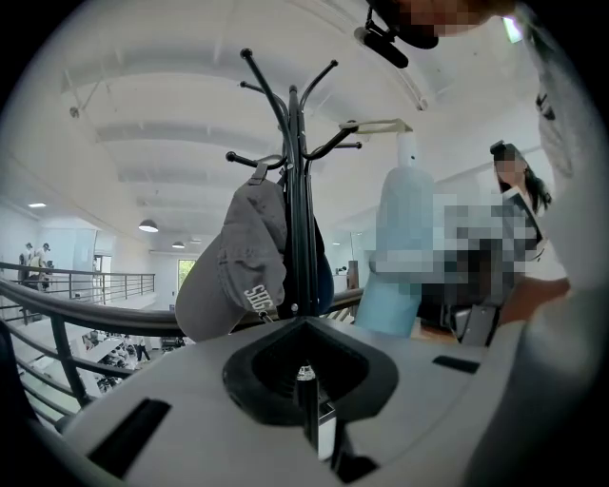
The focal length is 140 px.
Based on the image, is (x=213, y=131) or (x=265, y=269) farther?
(x=213, y=131)

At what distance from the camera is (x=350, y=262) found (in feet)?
9.504

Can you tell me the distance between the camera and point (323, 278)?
28.8 centimetres

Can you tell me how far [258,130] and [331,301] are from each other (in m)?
3.245

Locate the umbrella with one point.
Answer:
[400, 243]

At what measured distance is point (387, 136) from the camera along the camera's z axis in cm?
204.0

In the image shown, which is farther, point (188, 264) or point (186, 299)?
point (188, 264)

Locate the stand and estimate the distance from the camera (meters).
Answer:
(297, 200), 0.236 meters

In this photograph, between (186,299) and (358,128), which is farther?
(358,128)

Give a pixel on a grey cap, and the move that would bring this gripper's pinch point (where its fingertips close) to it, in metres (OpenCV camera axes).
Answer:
(235, 271), offset (-0.085, -0.023, 0.042)

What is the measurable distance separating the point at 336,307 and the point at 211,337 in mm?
570

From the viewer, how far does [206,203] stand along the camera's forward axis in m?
3.978

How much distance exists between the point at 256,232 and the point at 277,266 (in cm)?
4.7

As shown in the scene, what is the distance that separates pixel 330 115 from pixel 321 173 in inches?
65.49

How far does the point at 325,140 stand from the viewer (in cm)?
255.9

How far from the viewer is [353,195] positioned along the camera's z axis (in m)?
2.740

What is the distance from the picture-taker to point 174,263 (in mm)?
4499

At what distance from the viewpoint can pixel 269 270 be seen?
6.27 inches

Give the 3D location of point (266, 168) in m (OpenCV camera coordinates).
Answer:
(-0.069, -0.142, 0.244)

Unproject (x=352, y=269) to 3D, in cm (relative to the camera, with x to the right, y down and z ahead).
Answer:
(100.8, 51.5, 289.0)
